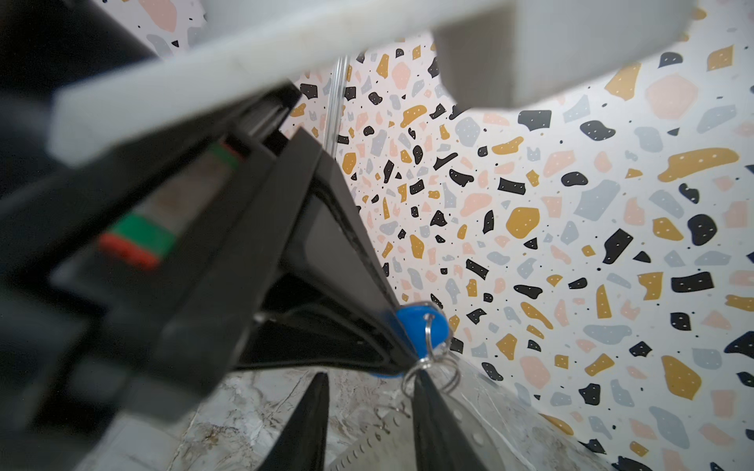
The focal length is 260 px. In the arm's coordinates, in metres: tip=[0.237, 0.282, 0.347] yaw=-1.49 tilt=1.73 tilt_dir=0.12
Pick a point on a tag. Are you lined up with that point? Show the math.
Tag: pixel (421, 326)
Going straight down, the gripper lands at: (367, 384)
Offset right in the picture: about 0.017 m
Offset up in the picture: about 0.009 m
Picture right, in the arm's axes = (cos(yaw), sin(yaw)) = (cos(-1.49), sin(-1.49)) = (0.081, -0.997)
Picture up, in the arm's axes = (-sin(yaw), cos(yaw)) = (0.997, 0.081)
Move = offset right * picture right + offset up * picture up = 0.017 * (0.081, -0.997) + 0.009 * (0.997, 0.081) = (0.010, -0.016) m
Goal = tip + move = (0.237, 0.282) + (0.010, -0.016) = (0.247, 0.266) m
Length of the move = sqrt(0.010^2 + (-0.016)^2) = 0.019 m
Lined up (within 0.02 m)? 0.019 < 0.02, so yes
